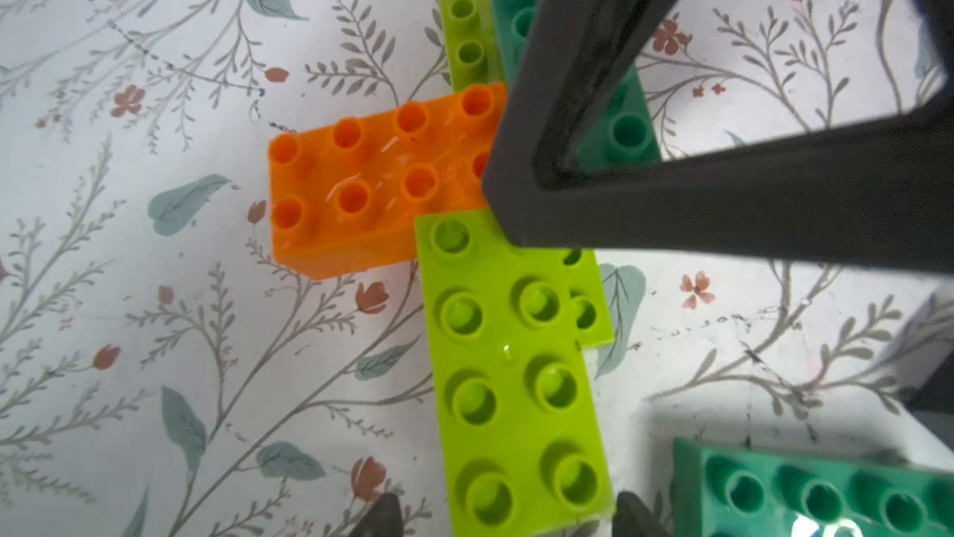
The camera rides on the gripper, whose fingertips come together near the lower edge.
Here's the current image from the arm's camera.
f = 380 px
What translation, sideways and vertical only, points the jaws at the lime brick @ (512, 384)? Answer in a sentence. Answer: In the wrist camera view, aligning the jaws with the lime brick @ (512, 384) takes a move of 0.0 cm to the left and 3.8 cm up.
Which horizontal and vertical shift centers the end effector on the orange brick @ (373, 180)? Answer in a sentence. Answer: Relative to where the gripper currently aims, the orange brick @ (373, 180) lies 3.5 cm to the left and 7.0 cm up.
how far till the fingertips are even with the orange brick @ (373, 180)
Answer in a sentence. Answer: Along the gripper's pointing direction, the orange brick @ (373, 180) lies ahead of the fingertips by 3.5 cm.
